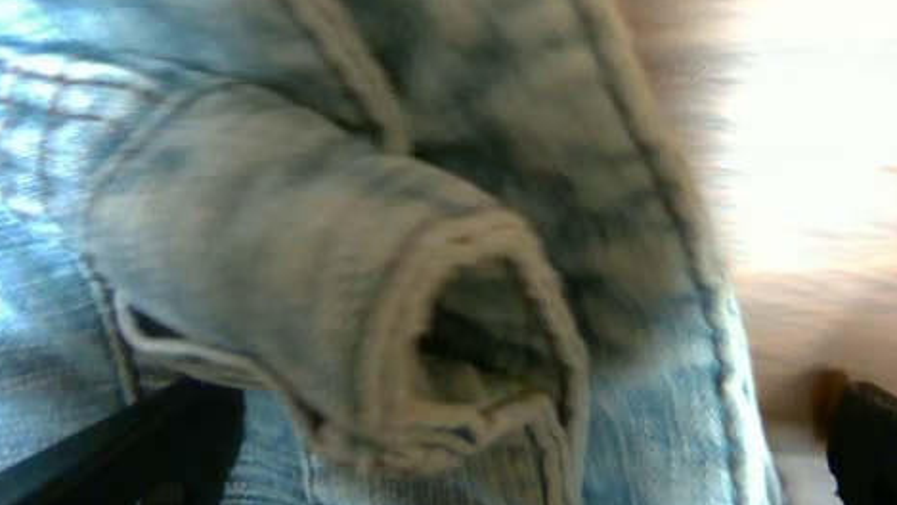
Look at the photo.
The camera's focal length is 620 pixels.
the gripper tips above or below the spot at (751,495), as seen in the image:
above
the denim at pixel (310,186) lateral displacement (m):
left 0.030
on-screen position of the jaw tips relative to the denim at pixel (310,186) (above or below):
below
